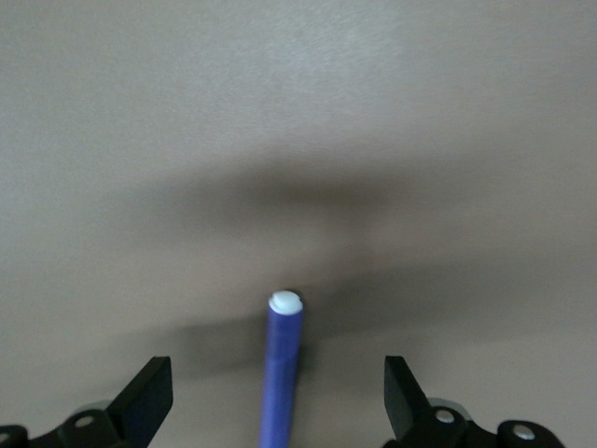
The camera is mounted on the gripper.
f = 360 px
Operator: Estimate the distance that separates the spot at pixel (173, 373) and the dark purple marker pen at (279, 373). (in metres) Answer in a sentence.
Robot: A string stretched from the spot at pixel (173, 373) to the dark purple marker pen at (279, 373) would measure 0.056 metres.
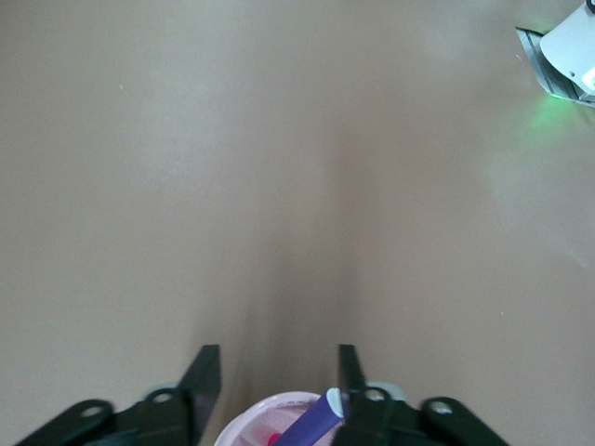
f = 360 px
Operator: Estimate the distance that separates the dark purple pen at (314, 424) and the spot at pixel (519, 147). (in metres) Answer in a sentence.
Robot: A string stretched from the dark purple pen at (314, 424) to the spot at pixel (519, 147) would measure 0.496 metres.
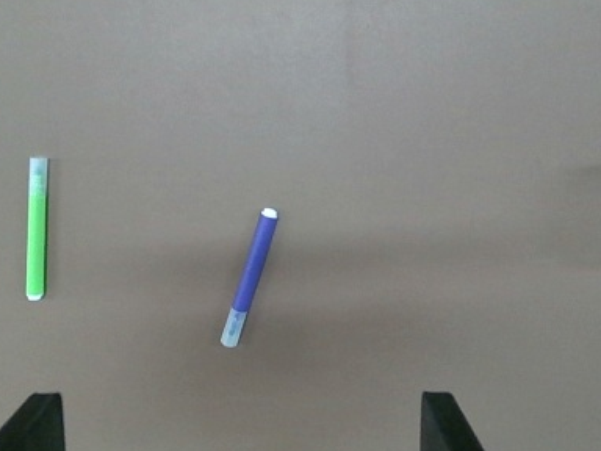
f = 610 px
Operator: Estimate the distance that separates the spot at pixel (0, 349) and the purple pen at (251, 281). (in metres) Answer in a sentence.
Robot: A string stretched from the spot at pixel (0, 349) to the purple pen at (251, 281) would measure 0.253 metres.
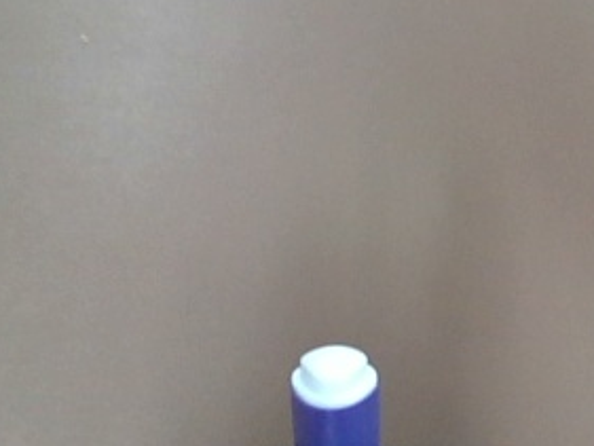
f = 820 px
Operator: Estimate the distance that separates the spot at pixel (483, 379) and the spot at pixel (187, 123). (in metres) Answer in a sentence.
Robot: A string stretched from the spot at pixel (483, 379) to the spot at pixel (187, 123) would measure 0.217 metres.
